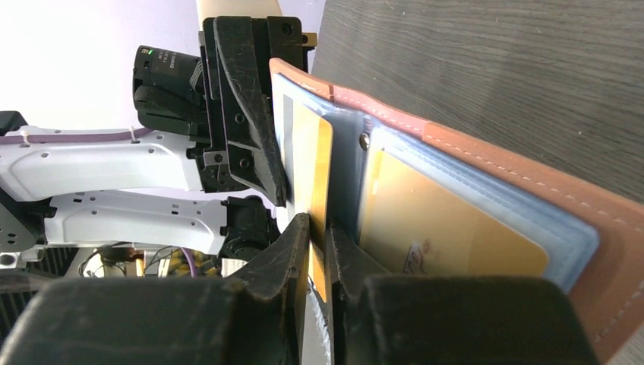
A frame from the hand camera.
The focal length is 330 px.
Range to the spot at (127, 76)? The depth is 59.8 cm.
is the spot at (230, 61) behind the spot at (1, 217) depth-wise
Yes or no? No
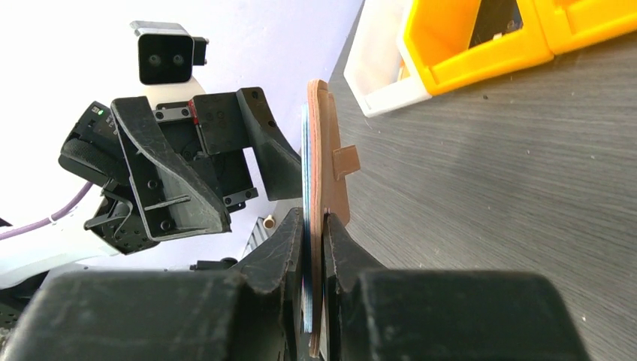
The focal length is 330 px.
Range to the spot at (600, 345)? The depth is 17.9 cm.
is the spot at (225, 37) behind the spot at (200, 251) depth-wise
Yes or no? No
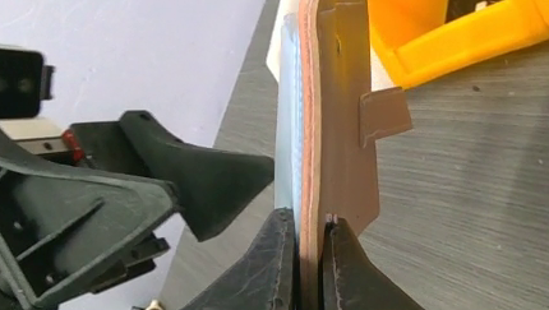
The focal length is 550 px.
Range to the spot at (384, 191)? The depth is 40.6 cm.
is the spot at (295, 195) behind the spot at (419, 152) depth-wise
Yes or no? No
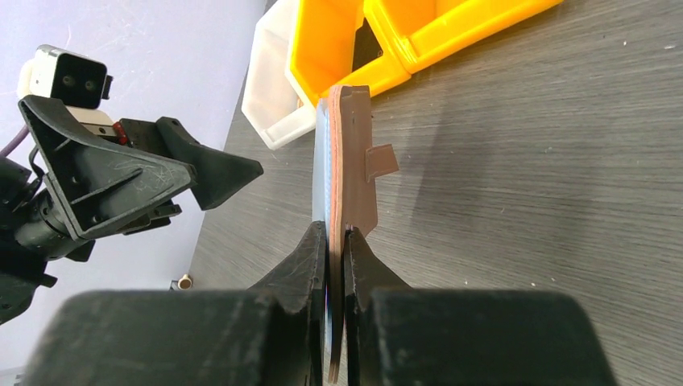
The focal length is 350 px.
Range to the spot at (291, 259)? The depth is 10.2 cm.
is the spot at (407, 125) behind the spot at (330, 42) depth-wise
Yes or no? No
